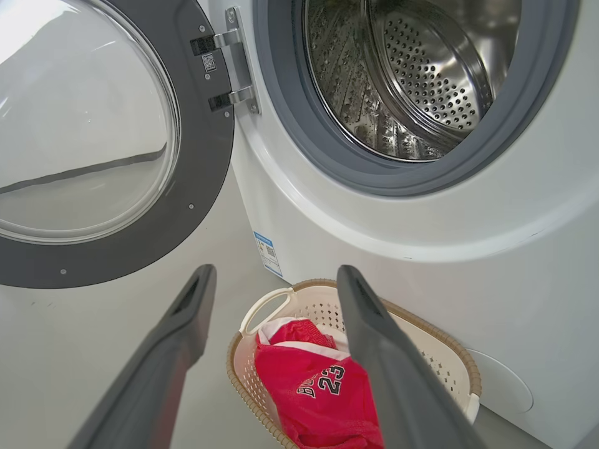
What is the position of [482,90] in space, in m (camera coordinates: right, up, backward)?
(0.340, 0.251, -0.604)

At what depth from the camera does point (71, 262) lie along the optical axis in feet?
1.332

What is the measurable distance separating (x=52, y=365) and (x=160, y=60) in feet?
2.253

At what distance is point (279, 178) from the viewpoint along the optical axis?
0.513 m

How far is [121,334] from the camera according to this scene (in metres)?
0.665

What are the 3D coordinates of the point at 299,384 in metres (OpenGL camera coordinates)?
(-0.001, -0.209, -0.402)

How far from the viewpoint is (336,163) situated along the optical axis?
423mm

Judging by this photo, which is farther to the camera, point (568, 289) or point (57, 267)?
point (57, 267)

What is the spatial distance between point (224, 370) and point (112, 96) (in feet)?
1.597

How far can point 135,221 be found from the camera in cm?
43.3

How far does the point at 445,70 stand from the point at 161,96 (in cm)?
54.4

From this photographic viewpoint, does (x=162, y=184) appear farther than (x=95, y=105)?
Yes

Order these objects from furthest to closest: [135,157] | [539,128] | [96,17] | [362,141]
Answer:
[362,141], [135,157], [96,17], [539,128]

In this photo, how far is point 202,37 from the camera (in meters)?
0.394

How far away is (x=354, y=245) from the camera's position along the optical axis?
454mm

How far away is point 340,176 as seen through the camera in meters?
0.427

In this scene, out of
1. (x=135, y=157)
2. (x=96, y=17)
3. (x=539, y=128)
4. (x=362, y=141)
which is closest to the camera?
(x=539, y=128)

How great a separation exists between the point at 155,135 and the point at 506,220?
41.6 centimetres

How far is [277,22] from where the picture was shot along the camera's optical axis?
1.289 feet

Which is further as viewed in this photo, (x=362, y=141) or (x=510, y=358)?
(x=362, y=141)

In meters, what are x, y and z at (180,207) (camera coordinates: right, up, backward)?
(-0.189, 0.026, -0.465)

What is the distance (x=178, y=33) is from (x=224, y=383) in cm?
55.8

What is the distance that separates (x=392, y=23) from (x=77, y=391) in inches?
37.39
